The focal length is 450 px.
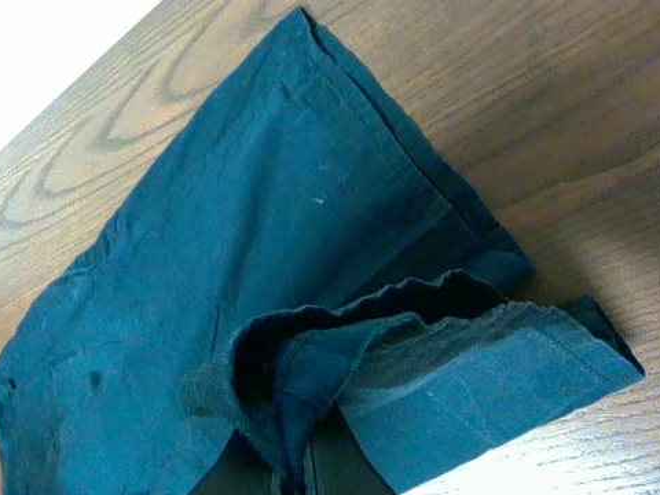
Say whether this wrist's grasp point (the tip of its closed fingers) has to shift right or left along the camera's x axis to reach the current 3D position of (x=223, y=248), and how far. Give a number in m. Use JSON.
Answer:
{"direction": "left", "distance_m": 0.068}

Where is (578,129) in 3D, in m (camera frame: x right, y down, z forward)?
(0.130, -0.062, 0.245)

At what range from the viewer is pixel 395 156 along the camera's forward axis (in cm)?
27.4

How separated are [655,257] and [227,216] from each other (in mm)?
249

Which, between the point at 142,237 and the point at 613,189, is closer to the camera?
the point at 613,189

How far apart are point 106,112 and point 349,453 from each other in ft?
1.539

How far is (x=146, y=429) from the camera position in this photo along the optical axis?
13.07 inches

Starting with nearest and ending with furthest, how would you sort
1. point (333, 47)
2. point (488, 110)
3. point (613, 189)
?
point (613, 189) < point (488, 110) < point (333, 47)

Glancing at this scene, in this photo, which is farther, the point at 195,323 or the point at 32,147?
the point at 32,147

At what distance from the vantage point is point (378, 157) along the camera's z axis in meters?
0.277

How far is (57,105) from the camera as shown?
1.577 ft

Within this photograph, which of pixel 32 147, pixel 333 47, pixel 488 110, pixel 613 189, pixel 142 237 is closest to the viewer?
pixel 613 189

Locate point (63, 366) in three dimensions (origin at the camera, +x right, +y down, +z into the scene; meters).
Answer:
(-0.246, 0.110, 0.391)

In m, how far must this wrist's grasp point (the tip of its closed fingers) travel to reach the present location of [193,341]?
0.247

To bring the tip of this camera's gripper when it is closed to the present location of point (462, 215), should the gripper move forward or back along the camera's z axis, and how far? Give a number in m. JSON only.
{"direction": "forward", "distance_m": 0.162}

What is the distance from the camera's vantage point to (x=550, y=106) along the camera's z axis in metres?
0.253

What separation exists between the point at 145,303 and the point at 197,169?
0.384 ft

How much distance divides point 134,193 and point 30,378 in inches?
8.47

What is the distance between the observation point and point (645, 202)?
22.7cm

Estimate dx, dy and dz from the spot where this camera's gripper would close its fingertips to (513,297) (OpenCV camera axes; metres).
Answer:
(0.105, -0.008, 0.150)

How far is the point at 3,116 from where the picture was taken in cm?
48.4

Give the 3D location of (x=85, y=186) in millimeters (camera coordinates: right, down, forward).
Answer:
(-249, -63, 433)

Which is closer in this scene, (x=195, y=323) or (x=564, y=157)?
(x=564, y=157)

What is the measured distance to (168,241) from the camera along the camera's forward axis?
35.3 centimetres

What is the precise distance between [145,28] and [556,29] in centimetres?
36.8

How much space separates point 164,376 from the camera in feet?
1.084

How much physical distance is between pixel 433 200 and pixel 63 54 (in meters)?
0.420
